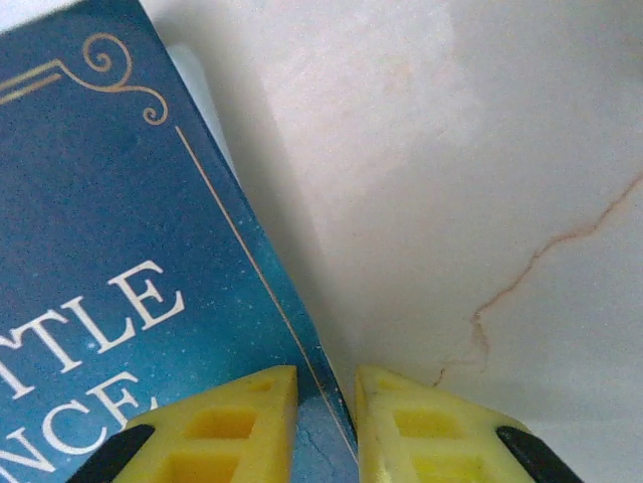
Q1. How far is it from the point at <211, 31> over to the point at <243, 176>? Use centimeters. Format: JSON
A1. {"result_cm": 3.0}

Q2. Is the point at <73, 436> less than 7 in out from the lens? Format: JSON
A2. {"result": true}

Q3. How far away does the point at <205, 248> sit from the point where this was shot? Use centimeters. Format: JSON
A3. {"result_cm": 7.6}

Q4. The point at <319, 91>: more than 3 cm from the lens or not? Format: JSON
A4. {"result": true}

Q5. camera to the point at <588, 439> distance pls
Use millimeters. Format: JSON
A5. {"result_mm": 80}

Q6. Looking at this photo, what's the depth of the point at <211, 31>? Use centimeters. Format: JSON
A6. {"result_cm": 7.8}

